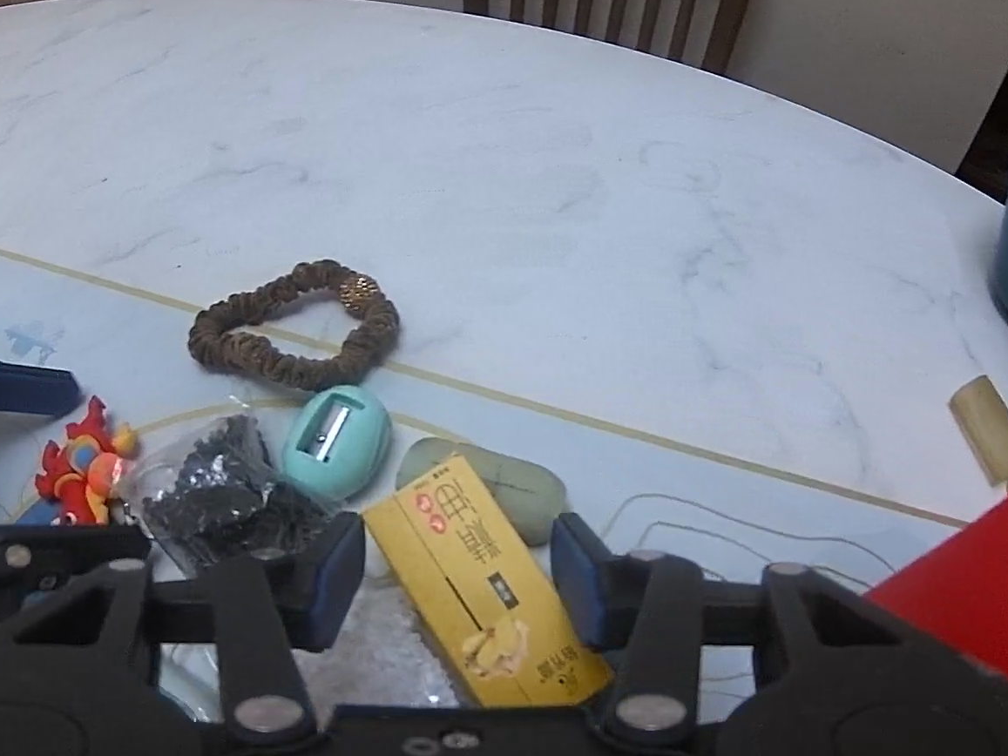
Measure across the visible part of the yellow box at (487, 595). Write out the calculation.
Physical span ≈ 3.0 cm
Edge pixels: (434, 633), (536, 563)
Apparent span = √((536 − 434)² + (633 − 563)²) = 124 px
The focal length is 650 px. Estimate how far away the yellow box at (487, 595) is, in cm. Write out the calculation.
Depth = focal length × physical span / apparent span = 650 × 3.0 / 124 = 15.7 cm
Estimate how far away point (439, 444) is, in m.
0.205
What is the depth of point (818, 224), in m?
0.303
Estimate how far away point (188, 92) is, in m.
0.354
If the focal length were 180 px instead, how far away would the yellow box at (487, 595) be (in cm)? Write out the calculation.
Depth = focal length × physical span / apparent span = 180 × 3.0 / 124 = 4.4 cm
